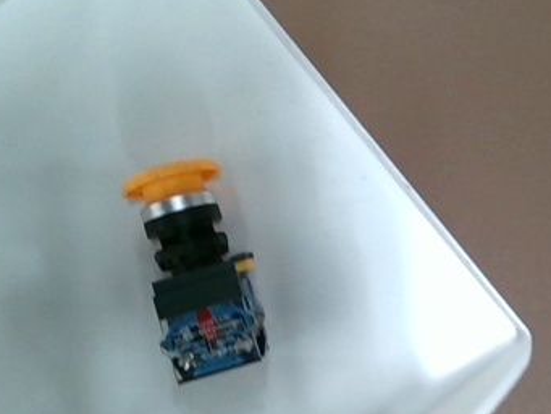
(1) Where along the depth axis is the spot at pixel (346,316), counting from the camera?
Solution: 10.0 inches
(2) Find the distance between the spot at pixel (76,325) and the camera.
Solution: 10.5 inches
(3) Tell me how far into the scene the spot at pixel (202,81) sits, measured from the camera.
Solution: 10.7 inches
(4) At what distance from the camera does the spot at pixel (83,220) appear?
Solution: 10.7 inches
(5) quick check: the spot at pixel (542,65) or the spot at pixel (280,277) closer to cam?
Solution: the spot at pixel (280,277)
